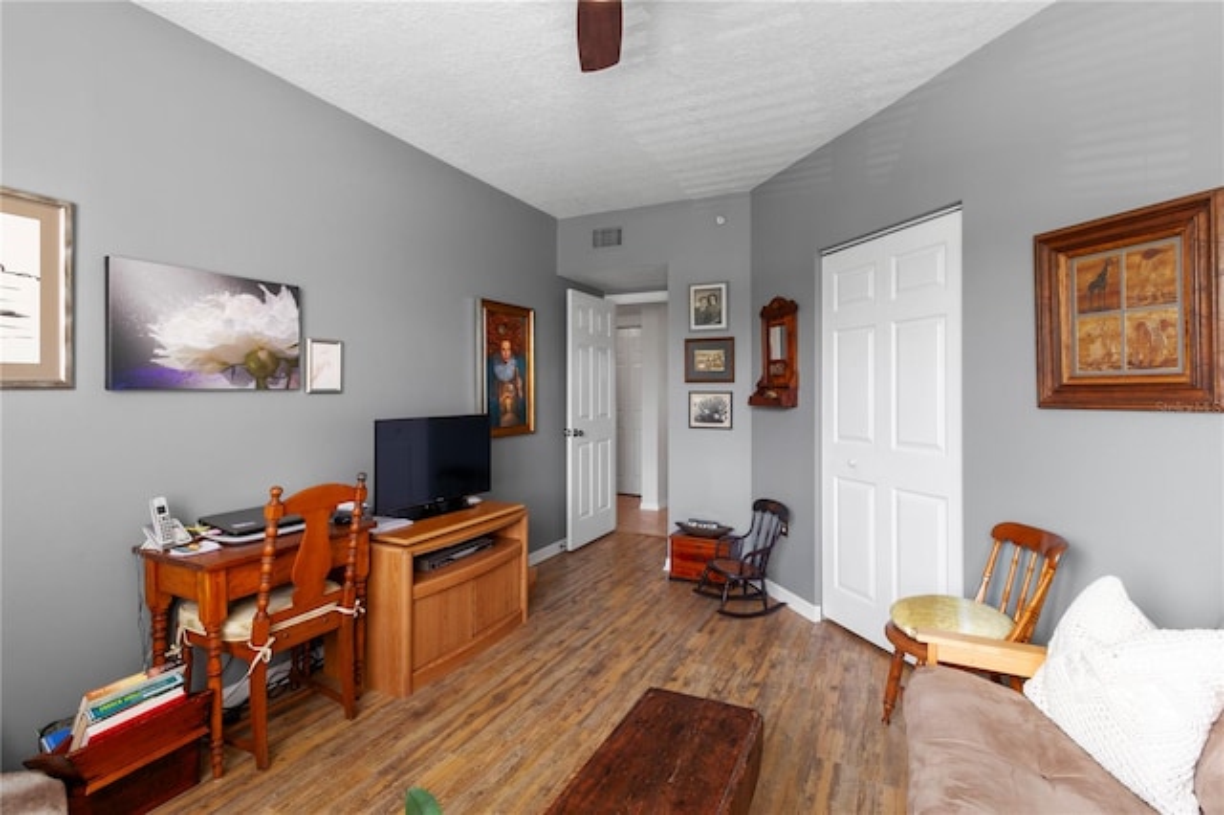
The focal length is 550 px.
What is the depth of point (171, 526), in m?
2.084
